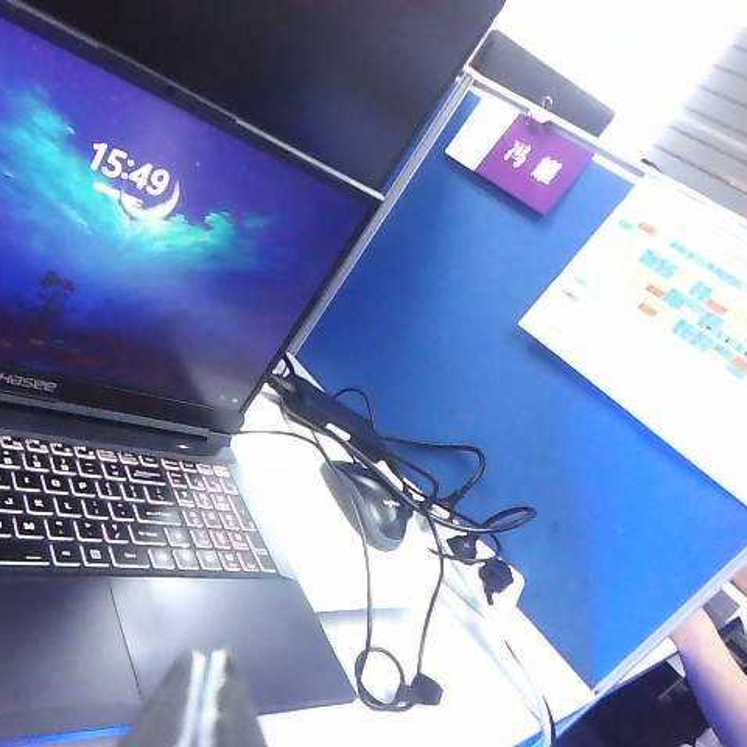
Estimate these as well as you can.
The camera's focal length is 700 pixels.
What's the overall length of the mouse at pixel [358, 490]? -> about 10.3cm
